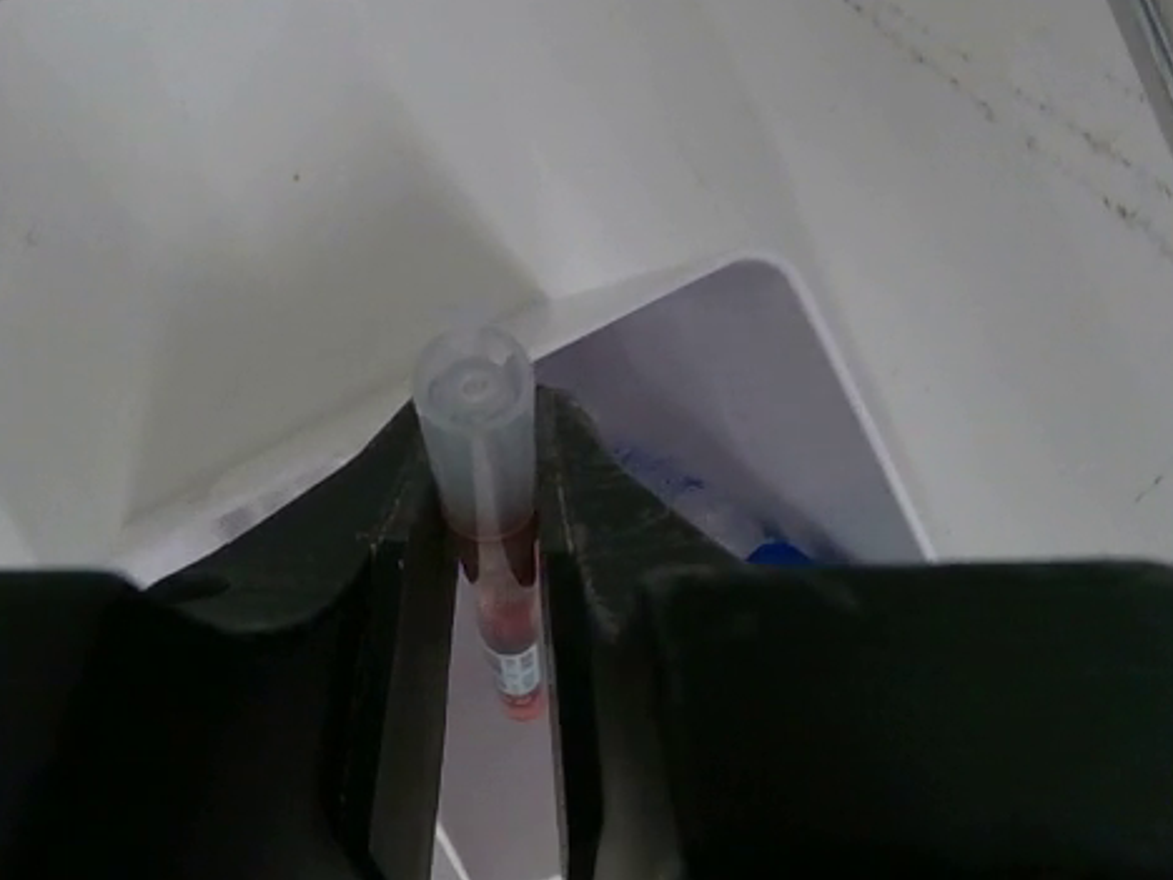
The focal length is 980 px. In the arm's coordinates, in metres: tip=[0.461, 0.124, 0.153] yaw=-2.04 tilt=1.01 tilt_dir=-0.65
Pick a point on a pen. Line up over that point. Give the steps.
Pen: pixel (474, 397)
Spot straight below the gripper: (384, 396)
Gap right in the image: about -0.012 m (measured in the arm's xy plane; from this camera angle, the point appears right of the landing spot)
Gap up in the image: about 0.002 m
Image right, in the arm's axes = (cos(yaw), sin(yaw)) = (cos(-2.04), sin(-2.04)) = (-0.452, -0.892)
Image up, in the arm's axes = (-sin(yaw), cos(yaw)) = (0.892, -0.452)
Move = gap right * image right + gap up * image up = -0.012 * (-0.452, -0.892) + 0.002 * (0.892, -0.452) = (0.007, 0.010) m
New position = tip + move = (0.461, 0.124) + (0.007, 0.010) = (0.468, 0.134) m
Distance to move = sqrt(0.007^2 + 0.010^2) = 0.012 m
Lined up before moving (within 0.02 m)? 0.012 < 0.02, so yes
